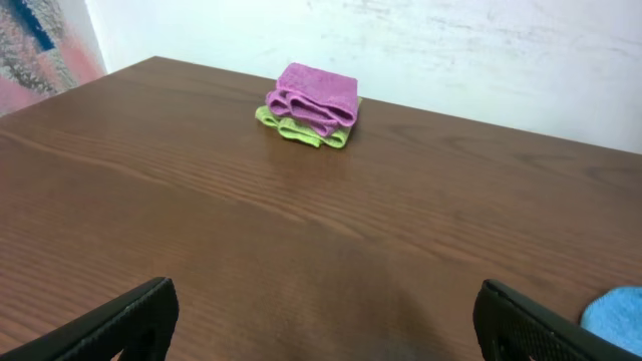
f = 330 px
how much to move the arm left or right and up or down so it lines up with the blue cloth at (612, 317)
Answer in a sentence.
Move 251 mm to the right and 157 mm down to align with the blue cloth at (612, 317).

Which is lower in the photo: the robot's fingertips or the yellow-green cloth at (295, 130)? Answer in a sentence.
In the photo, the robot's fingertips appear lower than the yellow-green cloth at (295, 130).

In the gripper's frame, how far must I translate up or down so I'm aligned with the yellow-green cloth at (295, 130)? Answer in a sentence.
The gripper's vertical error to the yellow-green cloth at (295, 130), expressed in its own frame, is 62 mm down.

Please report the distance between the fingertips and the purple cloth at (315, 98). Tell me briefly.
My estimate: 352 mm.

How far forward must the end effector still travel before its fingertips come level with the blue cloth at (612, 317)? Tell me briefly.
Approximately 129 mm.

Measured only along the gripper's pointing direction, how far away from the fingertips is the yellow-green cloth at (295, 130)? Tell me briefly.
Approx. 356 mm.

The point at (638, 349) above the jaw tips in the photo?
No.

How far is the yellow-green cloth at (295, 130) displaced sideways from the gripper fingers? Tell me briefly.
Roughly 38 mm to the left.

